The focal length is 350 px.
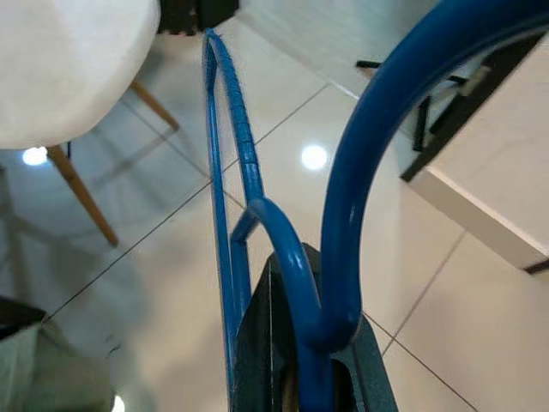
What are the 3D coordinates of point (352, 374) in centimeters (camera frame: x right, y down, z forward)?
(1.4, 3.2, 6.4)

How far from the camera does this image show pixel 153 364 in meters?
0.768

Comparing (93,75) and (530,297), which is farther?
(530,297)

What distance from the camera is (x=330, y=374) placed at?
0.208 feet

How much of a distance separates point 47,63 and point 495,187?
0.963m

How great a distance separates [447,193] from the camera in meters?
0.950

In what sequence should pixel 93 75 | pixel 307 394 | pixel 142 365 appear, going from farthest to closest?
pixel 142 365 > pixel 93 75 > pixel 307 394

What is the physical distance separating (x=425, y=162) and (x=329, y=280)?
97.1 cm

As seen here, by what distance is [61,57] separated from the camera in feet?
1.725

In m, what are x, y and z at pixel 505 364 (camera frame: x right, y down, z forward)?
(0.558, 0.394, 0.838)

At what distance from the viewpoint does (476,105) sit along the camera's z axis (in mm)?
767

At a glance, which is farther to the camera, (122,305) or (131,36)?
(122,305)

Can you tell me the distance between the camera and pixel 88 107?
525 mm

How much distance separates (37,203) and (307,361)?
98.6 centimetres

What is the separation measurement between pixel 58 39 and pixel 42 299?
576 millimetres

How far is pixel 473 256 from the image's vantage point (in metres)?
0.948

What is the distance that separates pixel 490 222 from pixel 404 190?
0.230 meters

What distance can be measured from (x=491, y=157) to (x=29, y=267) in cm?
111.5

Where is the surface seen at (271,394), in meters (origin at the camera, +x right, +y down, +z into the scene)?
(-0.001, 0.034, 0.062)

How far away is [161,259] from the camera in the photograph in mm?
833

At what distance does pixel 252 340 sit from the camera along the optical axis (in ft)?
0.231

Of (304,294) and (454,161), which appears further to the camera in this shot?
(454,161)

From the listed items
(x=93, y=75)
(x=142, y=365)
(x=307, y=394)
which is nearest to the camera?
(x=307, y=394)
